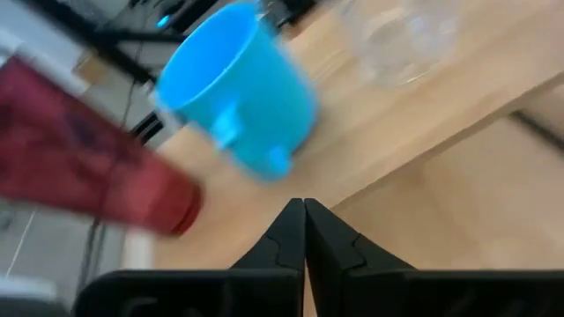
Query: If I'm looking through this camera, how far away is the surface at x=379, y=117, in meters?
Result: The surface at x=379, y=117 sits about 0.20 m away.
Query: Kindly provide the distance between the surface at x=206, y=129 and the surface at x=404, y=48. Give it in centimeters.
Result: I'd say 16 cm.
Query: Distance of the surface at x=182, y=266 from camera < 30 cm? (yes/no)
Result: yes
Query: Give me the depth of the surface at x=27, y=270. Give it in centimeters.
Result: I'd say 280 cm.
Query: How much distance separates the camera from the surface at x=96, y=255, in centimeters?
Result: Around 231 cm.
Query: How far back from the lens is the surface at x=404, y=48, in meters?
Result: I'd say 0.21 m.
